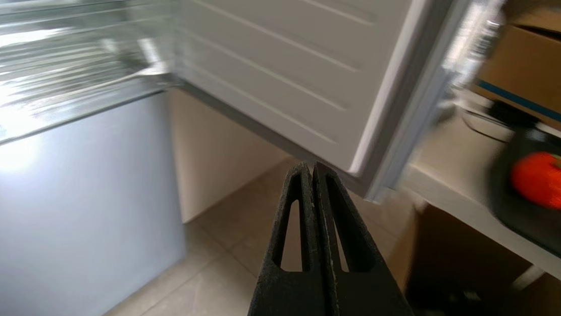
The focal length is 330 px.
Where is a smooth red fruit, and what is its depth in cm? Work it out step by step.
Pixel: (548, 178)
Edge pixels: (540, 204), (558, 156)
Apparent span = √((558 − 540)² + (204 − 156)²) = 51 px
True span ≈ 7.0 cm
Depth = focal length × true span / apparent span = 330 × 7.0 / 51 = 45.3 cm
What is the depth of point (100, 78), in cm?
64.0
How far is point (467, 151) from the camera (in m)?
0.550
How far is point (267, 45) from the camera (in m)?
0.461
